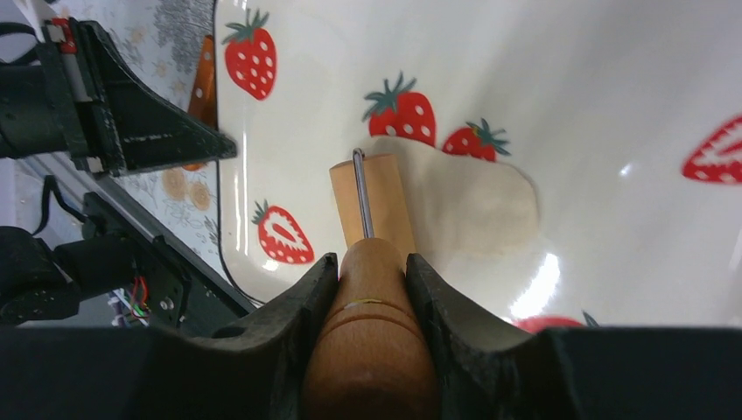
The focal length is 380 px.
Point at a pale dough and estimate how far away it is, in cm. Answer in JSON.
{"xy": [472, 207], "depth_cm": 22.5}
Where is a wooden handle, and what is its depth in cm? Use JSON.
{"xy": [369, 380], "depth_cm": 7.3}
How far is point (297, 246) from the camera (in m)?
0.303
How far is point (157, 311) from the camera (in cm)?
42.4
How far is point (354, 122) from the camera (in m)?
0.256
